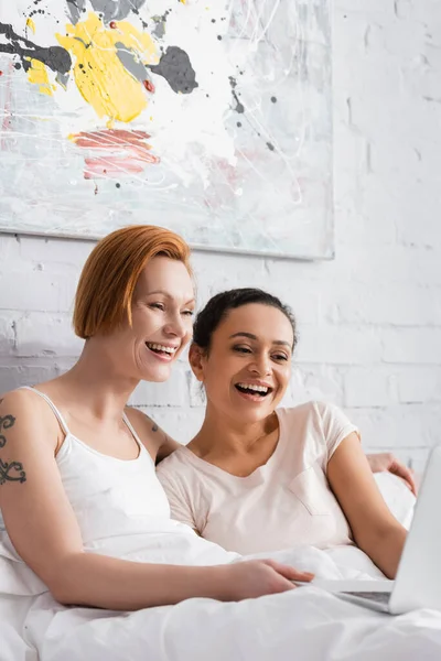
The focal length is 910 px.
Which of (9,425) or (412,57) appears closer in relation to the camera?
(9,425)

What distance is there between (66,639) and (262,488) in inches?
24.6

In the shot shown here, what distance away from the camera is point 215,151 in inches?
81.0

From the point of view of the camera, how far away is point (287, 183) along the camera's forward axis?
7.12 feet

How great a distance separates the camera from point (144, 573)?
1286 millimetres

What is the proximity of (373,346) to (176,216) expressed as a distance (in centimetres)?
67

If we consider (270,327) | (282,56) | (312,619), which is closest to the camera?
(312,619)

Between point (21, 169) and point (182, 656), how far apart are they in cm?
107

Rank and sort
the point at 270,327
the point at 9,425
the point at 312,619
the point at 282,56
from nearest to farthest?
the point at 312,619 < the point at 9,425 < the point at 270,327 < the point at 282,56

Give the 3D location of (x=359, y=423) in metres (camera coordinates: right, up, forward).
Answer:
(0.35, -0.24, 2.31)

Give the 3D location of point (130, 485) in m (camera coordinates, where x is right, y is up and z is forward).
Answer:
(-0.15, -0.26, 1.55)

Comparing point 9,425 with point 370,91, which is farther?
point 370,91

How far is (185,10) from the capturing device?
6.67 ft

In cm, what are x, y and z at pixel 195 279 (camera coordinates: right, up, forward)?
(-6, 11, 202)

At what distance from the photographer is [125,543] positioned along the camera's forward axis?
1441mm

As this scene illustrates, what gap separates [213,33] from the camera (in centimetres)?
207

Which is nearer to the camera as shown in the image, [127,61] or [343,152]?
[127,61]

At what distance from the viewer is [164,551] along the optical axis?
1.42 m

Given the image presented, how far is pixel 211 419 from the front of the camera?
6.07 ft

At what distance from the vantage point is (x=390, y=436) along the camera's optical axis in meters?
2.35

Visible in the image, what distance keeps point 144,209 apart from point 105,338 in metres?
0.44

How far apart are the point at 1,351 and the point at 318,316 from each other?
0.82 meters

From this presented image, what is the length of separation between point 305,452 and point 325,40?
3.52ft
